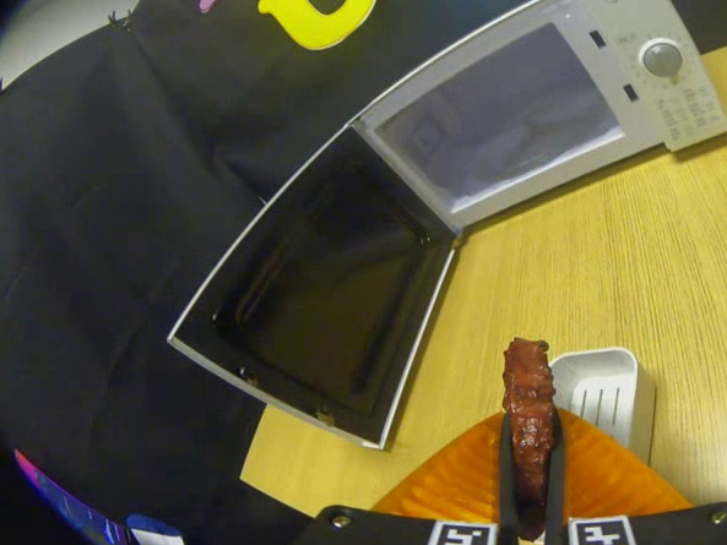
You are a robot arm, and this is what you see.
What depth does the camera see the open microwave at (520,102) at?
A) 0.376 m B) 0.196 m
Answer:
A
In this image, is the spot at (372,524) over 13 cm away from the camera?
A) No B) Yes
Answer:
A
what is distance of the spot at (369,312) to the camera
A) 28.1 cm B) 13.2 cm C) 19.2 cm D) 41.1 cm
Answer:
D
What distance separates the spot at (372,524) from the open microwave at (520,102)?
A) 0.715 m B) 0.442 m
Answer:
B
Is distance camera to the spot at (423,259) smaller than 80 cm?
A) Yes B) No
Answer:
A
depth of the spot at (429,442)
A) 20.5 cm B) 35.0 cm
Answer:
B
